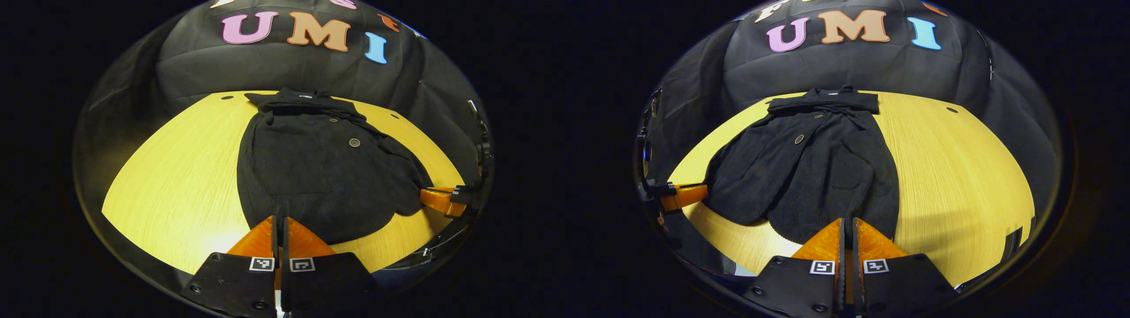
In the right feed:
Estimate how far from the lens the garment at pixel (812,176) is.
1) 11 inches
2) 8 inches
2
How far is the garment at pixel (812,176) to point (886,243)?
1) 3 inches
2) 2 inches
3) 5 inches
3
Guess how far point (946,173) is from the lens.
1) 26 inches
2) 8 inches
3) 14 inches
2
Point (741,227) is it farther from camera than point (788,68)?
1) No
2) Yes
1
Give the depth of point (858,144) relative to the camera.
1) 10 inches
2) 16 inches
3) 3 inches
4) 6 inches
1
